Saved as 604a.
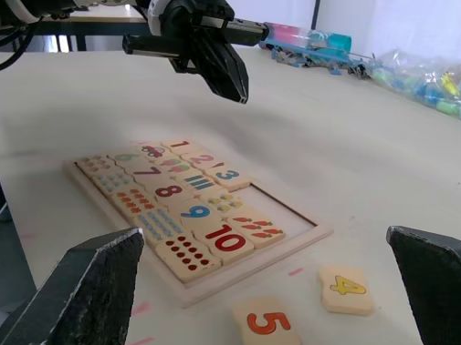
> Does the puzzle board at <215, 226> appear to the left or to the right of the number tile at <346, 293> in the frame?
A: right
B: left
B
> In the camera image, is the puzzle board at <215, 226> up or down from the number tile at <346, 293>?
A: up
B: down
A
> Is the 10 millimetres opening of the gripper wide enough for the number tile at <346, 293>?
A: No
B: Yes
A
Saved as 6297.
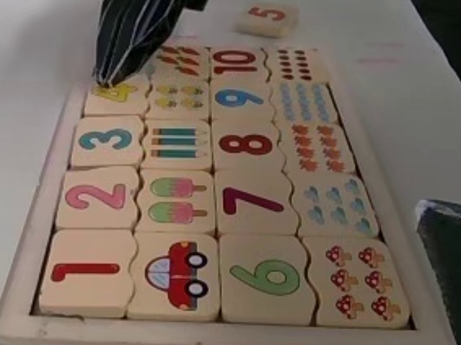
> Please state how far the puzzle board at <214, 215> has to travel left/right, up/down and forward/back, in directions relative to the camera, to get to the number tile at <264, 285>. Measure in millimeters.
right by 13 millimetres, down by 19 millimetres, back by 27 millimetres
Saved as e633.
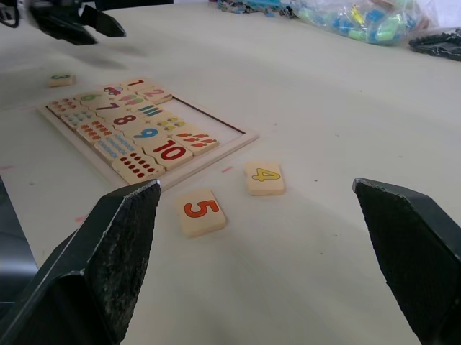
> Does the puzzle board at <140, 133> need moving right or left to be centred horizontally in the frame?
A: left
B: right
B
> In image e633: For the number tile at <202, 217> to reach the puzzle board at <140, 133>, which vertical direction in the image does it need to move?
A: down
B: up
B
